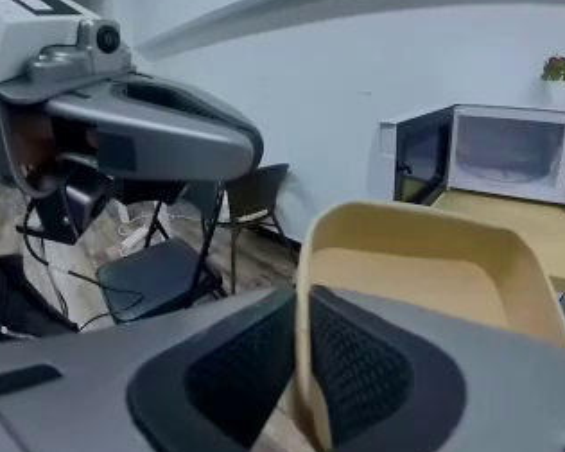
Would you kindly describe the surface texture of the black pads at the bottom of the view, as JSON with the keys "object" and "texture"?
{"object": "black pads", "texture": "small raised grid-like bumps"}

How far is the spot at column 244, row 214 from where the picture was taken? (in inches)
55.1 inches

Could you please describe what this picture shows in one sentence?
A gripper holds the edge of a beige plastic container in a room with an open microwave, some chairs and another robotic gripper.

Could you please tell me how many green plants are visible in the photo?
One

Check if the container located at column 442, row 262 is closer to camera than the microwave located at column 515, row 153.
yes

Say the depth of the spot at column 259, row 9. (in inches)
47.6 inches

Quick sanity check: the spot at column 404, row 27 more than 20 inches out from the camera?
yes

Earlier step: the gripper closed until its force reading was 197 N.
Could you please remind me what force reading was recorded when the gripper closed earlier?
197 N

